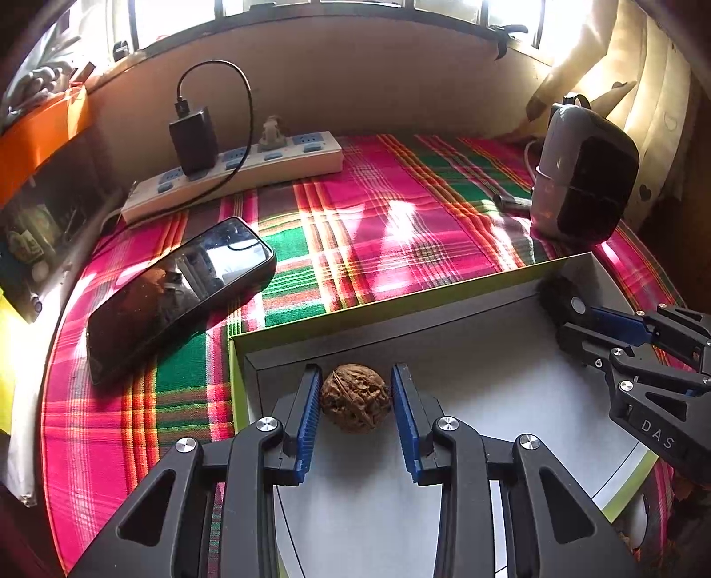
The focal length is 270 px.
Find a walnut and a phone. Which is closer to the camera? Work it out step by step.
Walnut: at (356, 400), depth ≈ 10.1 cm
Phone: at (223, 266), depth ≈ 16.8 cm
Compare the depths: 10.1 < 16.8
Closer to the camera: walnut
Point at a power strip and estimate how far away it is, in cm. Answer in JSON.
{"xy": [314, 153], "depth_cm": 24.4}
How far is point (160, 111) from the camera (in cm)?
25.7
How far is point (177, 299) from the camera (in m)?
0.15
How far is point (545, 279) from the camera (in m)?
0.15
